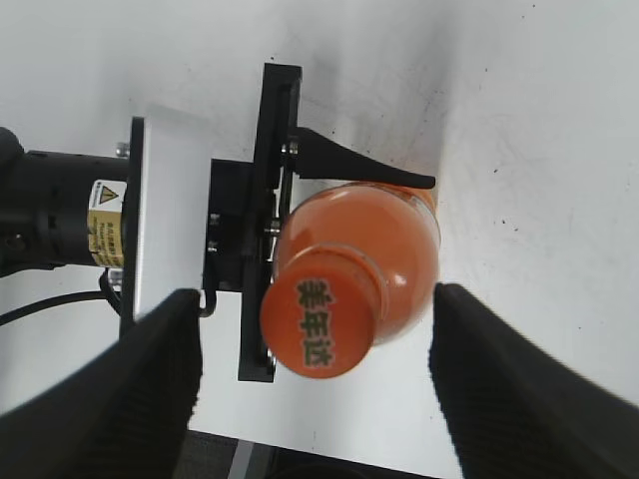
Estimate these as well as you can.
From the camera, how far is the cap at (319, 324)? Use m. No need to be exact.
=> 0.12
